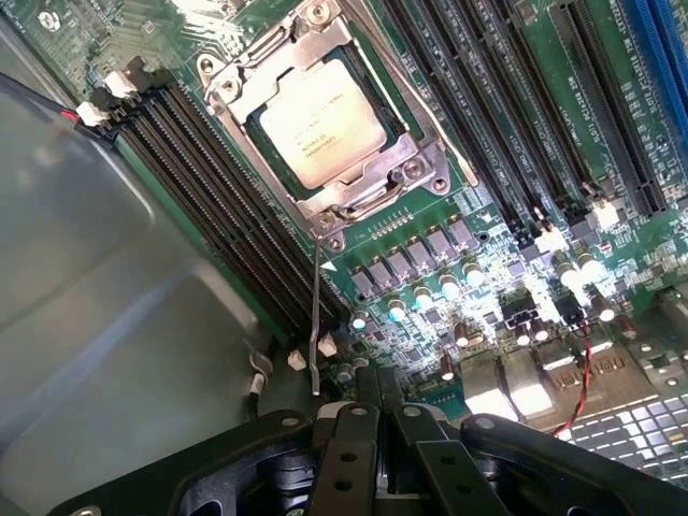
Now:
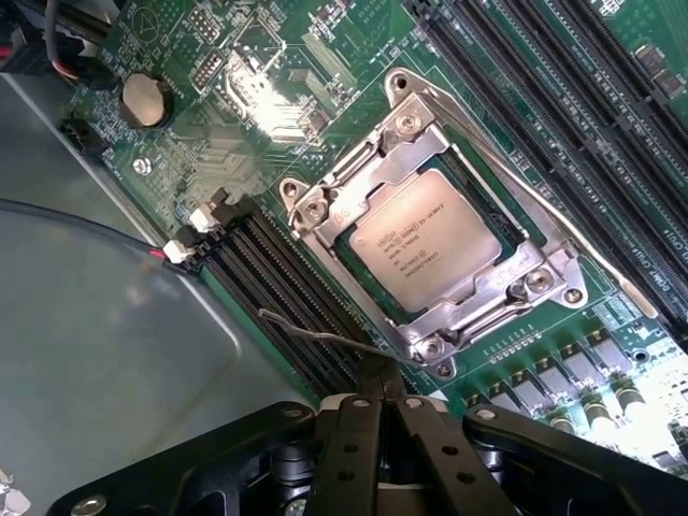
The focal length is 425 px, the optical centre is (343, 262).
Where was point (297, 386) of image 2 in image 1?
[207, 255]
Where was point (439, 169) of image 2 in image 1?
[341, 60]
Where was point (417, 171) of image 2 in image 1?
[322, 60]
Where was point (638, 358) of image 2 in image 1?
[481, 239]
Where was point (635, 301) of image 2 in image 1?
[483, 192]
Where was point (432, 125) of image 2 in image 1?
[338, 18]
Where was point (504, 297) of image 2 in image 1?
[386, 181]
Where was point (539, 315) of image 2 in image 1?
[412, 199]
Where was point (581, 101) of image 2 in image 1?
[460, 15]
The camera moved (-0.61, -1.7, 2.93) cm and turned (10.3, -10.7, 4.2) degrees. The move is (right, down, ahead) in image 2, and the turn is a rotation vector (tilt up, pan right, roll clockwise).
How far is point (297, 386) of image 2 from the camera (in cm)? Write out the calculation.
Same point in image 1: (207, 255)
Lens distortion: small
Without the rotation = (207, 255) rotated by (-10.3, 10.7, -4.2) degrees = (292, 338)
Shift in y = 338 - 386 = -48 px
Pixels from centre = 338 - 262 = 76 px
Depth = (focal length · move down - pixels from centre · move ahead) / shift = (425 · (-1.7) - 76 · 2.93) / (-48) = (-722.5 - 222.68) / (-48) = -945.18 / (-48) = 19.7 cm
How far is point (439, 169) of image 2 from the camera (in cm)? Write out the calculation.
Same point in image 1: (341, 60)
Lens distortion: small
Without the rotation = (341, 60) rotated by (-10.3, 10.7, -4.2) degrees = (407, 143)
Shift in x = 407 - 439 = -32 px
Pixels from centre = 407 - 343 = 64 px
Depth = (focal length · move right - pixels from centre · move ahead) / shift = (425 · (-0.61) - 64 · 2.93) / (-32) = (-259.25 - 187.52) / (-32) = -446.77 / (-32) = 14.0 cm
